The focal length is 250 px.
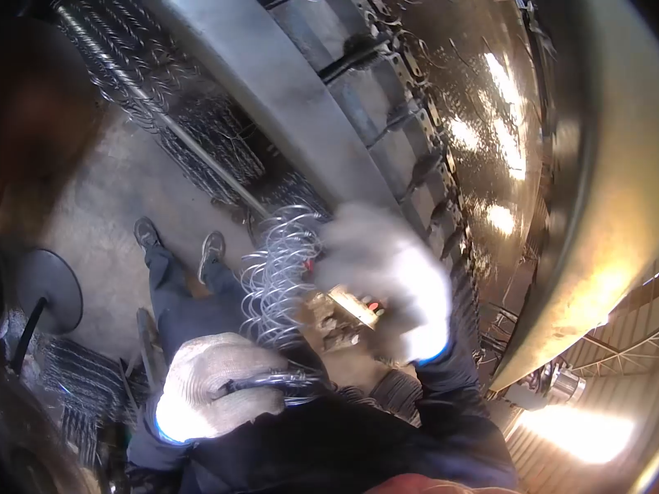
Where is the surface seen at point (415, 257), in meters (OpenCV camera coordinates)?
(0.067, 0.008, 0.191)

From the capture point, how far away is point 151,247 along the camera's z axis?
86.8 cm

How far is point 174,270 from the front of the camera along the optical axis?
32.22 inches

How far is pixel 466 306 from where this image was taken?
57.6cm

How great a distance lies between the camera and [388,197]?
25.1 cm

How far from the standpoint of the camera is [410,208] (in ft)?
0.926

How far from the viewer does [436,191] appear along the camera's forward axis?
302 millimetres

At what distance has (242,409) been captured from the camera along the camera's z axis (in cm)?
15.7

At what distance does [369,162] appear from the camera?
22.2cm

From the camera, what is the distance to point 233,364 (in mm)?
149

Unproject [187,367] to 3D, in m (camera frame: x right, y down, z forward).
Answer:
(-0.101, 0.085, 0.145)

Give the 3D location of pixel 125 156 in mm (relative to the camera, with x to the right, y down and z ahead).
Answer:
(-847, -377, 745)
